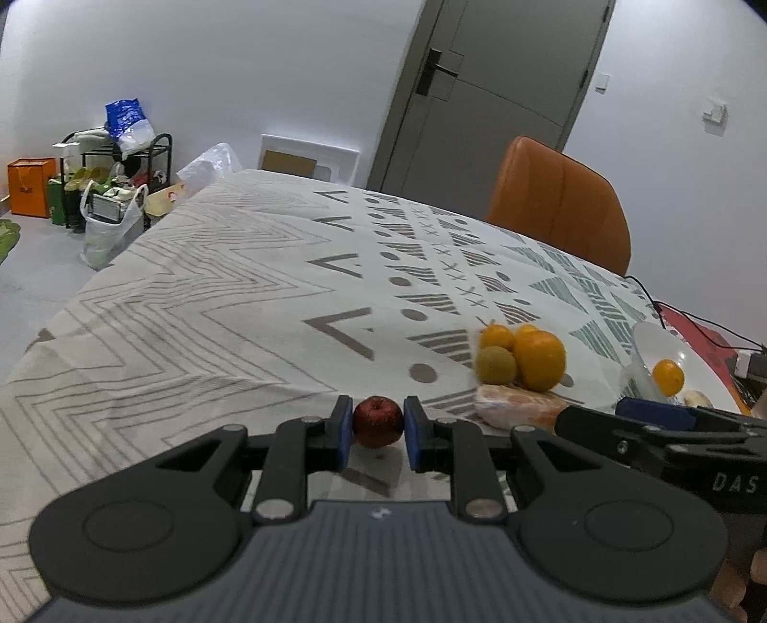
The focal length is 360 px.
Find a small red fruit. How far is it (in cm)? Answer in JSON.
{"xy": [377, 421], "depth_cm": 13.4}
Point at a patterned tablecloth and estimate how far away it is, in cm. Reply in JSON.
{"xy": [202, 307], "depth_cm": 20.0}
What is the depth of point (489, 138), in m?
1.493
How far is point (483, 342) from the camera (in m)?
0.244
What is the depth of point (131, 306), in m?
0.181
